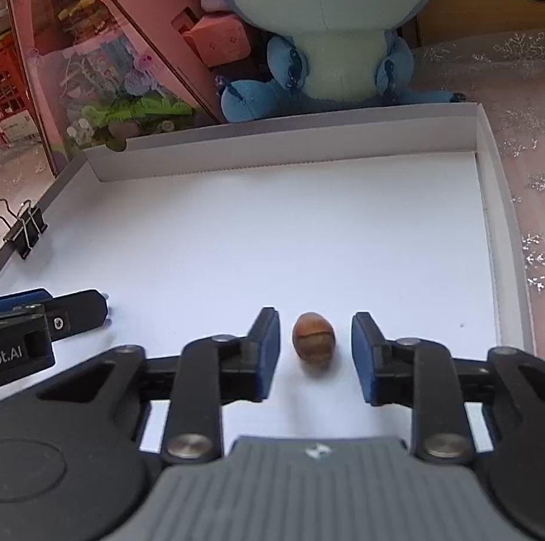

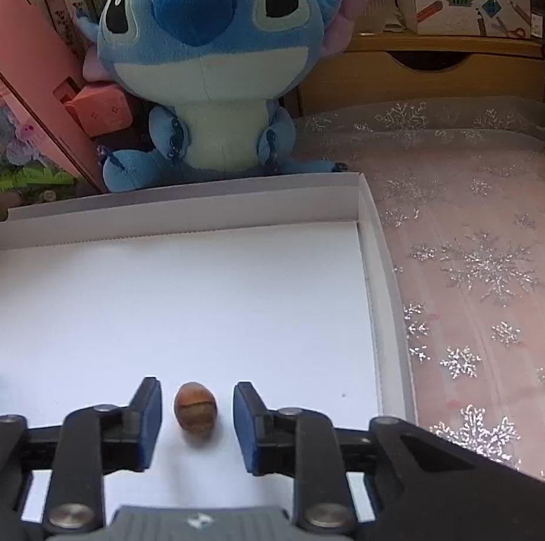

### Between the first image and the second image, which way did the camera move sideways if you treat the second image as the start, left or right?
left

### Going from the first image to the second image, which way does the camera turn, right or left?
right

